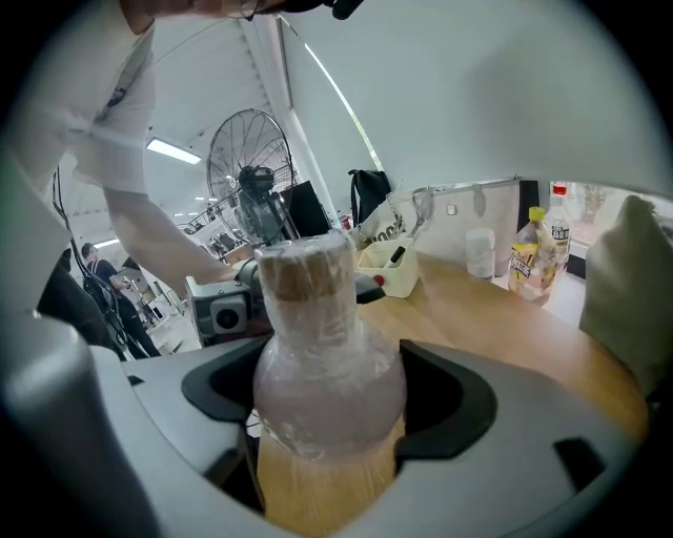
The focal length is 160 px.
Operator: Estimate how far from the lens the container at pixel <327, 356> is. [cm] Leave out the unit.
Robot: 7.3
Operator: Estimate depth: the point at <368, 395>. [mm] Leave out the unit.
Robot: 68
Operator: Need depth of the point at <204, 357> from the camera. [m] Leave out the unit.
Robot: 0.059
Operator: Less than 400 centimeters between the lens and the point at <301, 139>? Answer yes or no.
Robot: Yes.
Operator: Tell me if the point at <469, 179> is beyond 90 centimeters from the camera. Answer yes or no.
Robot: No.
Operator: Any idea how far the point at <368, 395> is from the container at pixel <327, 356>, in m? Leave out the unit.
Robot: 0.031
